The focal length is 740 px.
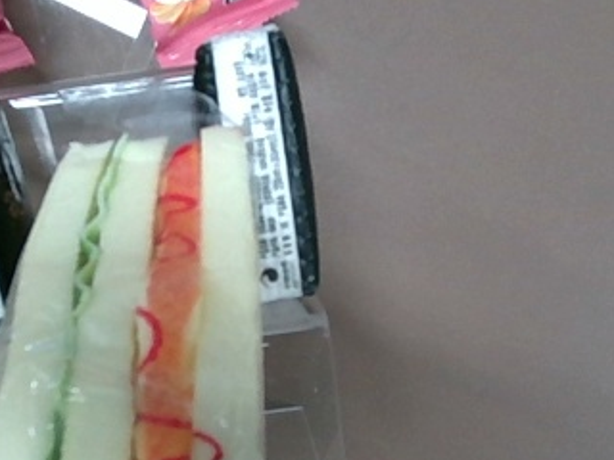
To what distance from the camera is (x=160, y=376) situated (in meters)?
0.14

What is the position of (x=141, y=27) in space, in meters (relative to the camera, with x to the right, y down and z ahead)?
(-0.076, -0.092, 0.332)

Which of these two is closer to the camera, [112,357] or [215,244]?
[112,357]

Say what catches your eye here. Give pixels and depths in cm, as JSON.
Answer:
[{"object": "sandwich", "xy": [127, 436], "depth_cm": 13.1}]

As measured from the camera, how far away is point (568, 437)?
37.3 centimetres

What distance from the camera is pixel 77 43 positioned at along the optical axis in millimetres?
330

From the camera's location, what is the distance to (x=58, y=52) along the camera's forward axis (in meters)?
0.33

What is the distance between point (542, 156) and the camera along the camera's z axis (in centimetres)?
36.1

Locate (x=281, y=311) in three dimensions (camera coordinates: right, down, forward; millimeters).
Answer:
(-7, 22, 203)

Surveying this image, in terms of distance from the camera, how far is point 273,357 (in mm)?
352

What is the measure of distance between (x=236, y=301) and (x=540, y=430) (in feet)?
0.87

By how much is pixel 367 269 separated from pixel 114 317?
0.22 m

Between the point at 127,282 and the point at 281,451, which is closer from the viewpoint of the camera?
the point at 127,282

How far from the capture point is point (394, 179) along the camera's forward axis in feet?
1.16

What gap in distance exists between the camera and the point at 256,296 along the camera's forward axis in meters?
0.16

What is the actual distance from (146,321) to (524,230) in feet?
0.84

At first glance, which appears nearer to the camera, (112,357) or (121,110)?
(112,357)

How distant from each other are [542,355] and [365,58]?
6.52 inches
